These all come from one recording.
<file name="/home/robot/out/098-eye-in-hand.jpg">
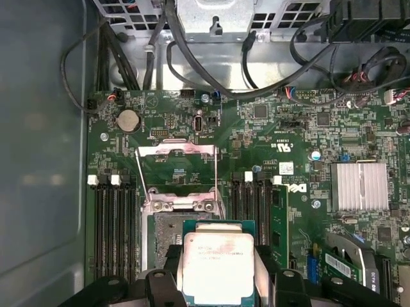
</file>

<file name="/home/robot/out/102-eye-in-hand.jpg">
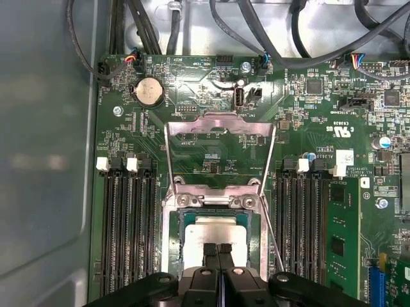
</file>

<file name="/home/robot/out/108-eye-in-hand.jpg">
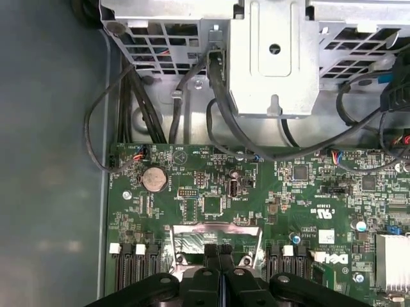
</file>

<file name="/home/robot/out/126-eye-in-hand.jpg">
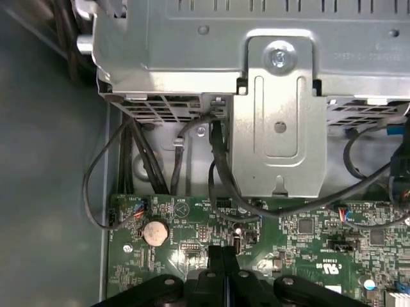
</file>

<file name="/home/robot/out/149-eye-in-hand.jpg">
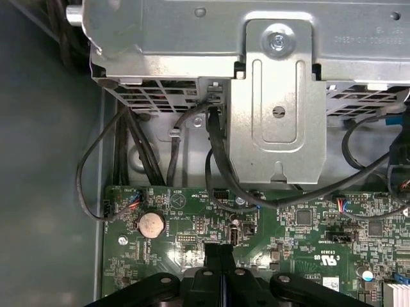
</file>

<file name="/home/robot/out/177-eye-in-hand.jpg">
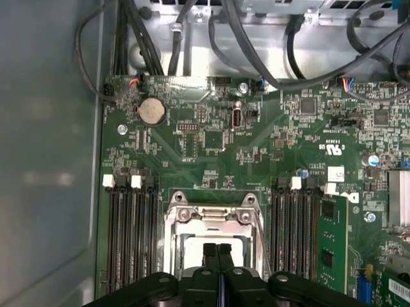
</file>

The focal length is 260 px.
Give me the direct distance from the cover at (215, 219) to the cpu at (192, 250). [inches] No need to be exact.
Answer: 1 in
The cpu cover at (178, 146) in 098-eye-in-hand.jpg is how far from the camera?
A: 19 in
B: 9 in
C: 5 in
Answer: B
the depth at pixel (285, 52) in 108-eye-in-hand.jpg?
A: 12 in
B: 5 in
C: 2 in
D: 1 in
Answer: B
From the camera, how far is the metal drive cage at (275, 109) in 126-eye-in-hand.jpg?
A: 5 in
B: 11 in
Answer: A
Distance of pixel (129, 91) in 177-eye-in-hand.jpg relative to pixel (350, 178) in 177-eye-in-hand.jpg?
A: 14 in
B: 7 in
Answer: B
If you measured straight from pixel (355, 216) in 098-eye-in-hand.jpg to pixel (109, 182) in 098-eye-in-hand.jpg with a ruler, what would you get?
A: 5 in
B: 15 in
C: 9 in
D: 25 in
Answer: C
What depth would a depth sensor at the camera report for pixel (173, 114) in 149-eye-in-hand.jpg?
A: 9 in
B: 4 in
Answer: A
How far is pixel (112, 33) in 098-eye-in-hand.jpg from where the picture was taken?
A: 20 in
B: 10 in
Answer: B
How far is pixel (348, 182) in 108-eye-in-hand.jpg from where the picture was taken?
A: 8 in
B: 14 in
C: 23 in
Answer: A
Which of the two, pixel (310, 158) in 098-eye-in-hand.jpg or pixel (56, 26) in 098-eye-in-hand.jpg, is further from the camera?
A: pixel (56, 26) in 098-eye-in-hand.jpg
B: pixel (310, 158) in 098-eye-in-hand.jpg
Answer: B
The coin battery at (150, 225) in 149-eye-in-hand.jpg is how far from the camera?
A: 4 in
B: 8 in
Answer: B
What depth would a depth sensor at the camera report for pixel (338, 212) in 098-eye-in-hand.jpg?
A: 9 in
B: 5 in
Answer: A
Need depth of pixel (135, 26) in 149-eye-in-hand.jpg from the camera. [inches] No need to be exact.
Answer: 5 in
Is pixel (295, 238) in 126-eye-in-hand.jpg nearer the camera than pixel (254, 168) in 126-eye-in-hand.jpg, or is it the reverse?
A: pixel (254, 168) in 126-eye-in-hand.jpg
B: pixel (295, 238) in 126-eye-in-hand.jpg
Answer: A
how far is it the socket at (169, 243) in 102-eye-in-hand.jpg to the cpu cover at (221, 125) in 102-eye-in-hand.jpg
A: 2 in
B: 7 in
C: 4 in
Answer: C
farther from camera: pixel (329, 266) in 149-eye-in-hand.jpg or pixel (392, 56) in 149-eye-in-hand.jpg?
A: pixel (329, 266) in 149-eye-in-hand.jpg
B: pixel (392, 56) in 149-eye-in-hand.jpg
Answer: A
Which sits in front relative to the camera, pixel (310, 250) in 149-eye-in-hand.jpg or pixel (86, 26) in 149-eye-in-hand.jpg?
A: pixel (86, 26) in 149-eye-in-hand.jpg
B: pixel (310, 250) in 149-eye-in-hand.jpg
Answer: A
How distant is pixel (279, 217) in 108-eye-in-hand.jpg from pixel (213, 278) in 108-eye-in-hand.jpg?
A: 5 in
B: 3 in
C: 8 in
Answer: A
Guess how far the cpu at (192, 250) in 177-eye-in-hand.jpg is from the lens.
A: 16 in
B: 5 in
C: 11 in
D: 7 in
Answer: D
